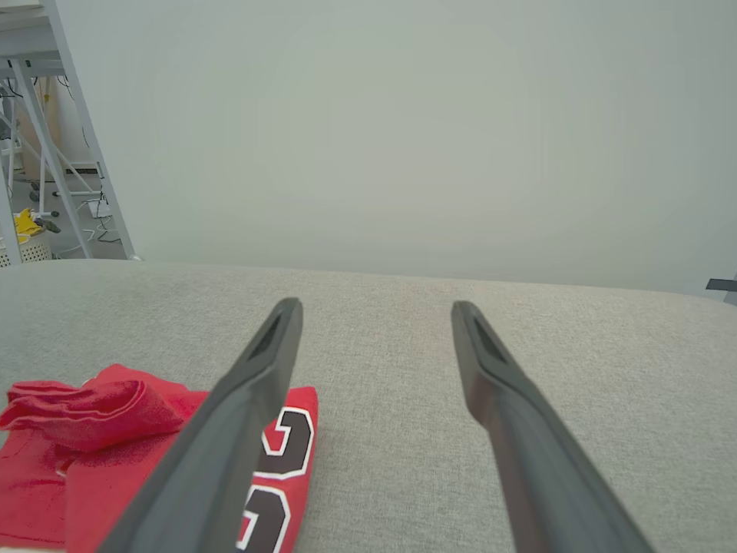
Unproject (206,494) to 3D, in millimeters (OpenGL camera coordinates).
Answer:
(-26, -35, -60)

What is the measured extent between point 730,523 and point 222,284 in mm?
488

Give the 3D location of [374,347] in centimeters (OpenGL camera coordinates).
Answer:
(0.5, -6.5, -34.6)

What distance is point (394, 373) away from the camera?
313 millimetres

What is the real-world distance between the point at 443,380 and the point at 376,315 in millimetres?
113

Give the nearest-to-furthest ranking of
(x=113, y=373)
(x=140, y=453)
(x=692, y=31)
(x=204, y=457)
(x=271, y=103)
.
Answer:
(x=204, y=457) → (x=140, y=453) → (x=113, y=373) → (x=692, y=31) → (x=271, y=103)

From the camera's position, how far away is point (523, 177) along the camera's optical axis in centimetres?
60.9

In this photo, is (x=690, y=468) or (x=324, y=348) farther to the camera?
(x=324, y=348)

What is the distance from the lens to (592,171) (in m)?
0.58

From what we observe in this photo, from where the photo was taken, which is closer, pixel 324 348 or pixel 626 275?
pixel 324 348

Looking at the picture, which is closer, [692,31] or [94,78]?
[692,31]

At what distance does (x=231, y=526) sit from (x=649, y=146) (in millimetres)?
693

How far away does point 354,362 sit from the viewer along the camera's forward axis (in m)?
0.33

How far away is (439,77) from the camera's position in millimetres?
569

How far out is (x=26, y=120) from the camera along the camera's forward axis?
2199 millimetres

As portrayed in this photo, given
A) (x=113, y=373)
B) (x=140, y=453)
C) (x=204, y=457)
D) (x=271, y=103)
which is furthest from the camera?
(x=271, y=103)

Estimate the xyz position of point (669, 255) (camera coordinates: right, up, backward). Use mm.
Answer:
(490, 34, -614)

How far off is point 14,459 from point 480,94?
2.138 feet

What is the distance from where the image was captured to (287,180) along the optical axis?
704 millimetres

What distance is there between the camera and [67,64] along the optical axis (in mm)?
694

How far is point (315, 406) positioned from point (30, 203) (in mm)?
3139

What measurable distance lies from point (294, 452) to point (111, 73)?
806mm

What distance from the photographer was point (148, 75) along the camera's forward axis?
670 millimetres
